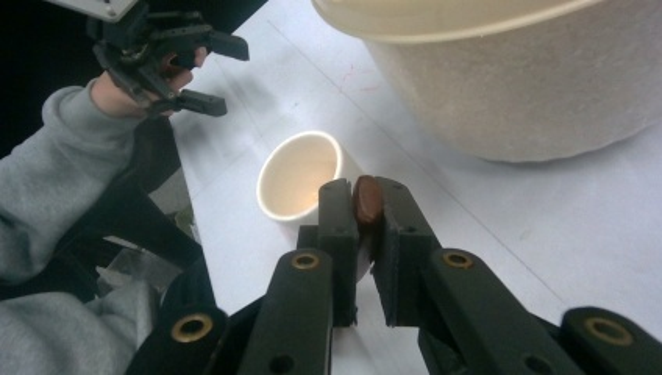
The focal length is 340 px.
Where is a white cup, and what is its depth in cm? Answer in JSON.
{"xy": [302, 175], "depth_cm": 24.0}
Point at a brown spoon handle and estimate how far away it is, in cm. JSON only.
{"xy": [367, 202], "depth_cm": 9.5}
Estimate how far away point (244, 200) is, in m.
0.330
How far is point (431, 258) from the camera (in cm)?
7.2
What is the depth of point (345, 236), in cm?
7.9
